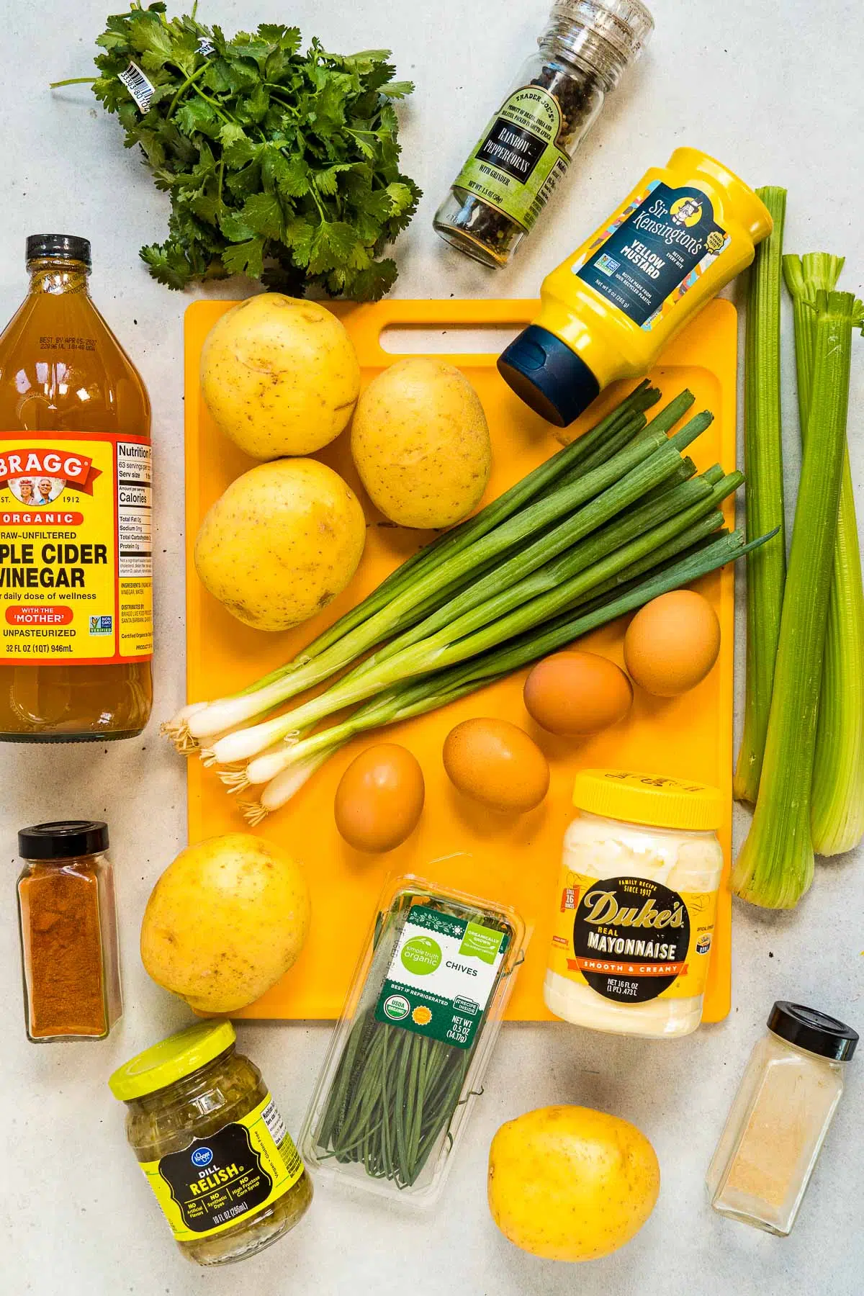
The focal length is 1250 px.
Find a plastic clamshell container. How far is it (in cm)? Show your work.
Location: (371, 1002)
Endpoints: (366, 1189), (453, 891)
Apparent size = √((453 − 366)² + (1189 − 891)²) = 310 px
Actual size ≈ 16.2 cm
Depth = focal length × actual size ÷ apparent size = 1250 × 16.2 ÷ 310 = 65.3 cm
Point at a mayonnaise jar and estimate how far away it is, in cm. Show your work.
Location: (636, 905)
Endpoints: (621, 1032), (651, 775)
Apparent size = √((651 − 621)² + (1032 − 775)²) = 259 px
Actual size ≈ 12.3 cm
Depth = focal length × actual size ÷ apparent size = 1250 × 12.3 ÷ 259 = 59.4 cm
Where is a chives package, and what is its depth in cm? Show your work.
Location: (412, 1040)
Endpoints: (363, 1185), (464, 894)
Apparent size = √((464 − 363)² + (1185 − 894)²) = 308 px
Actual size ≈ 15.6 cm
Depth = focal length × actual size ÷ apparent size = 1250 × 15.6 ÷ 308 = 63.3 cm
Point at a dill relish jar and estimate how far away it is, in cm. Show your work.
Location: (212, 1143)
Endpoints: (166, 1040), (259, 1250)
Apparent size = √((259 − 166)² + (1250 − 1040)²) = 230 px
Actual size ≈ 11.4 cm
Depth = focal length × actual size ÷ apparent size = 1250 × 11.4 ÷ 230 = 62.0 cm
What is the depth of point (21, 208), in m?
0.674
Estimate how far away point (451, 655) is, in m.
0.637
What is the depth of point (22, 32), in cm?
66.9
